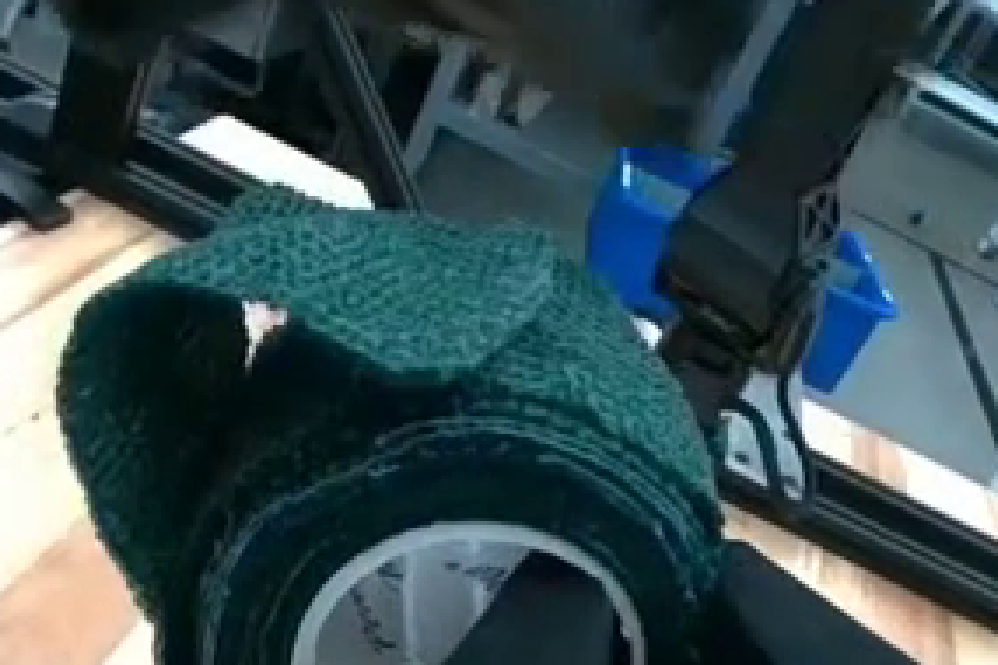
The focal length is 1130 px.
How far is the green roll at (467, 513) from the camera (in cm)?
9.6
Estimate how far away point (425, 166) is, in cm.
268.9
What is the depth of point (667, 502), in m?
0.090
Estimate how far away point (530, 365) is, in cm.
9.7
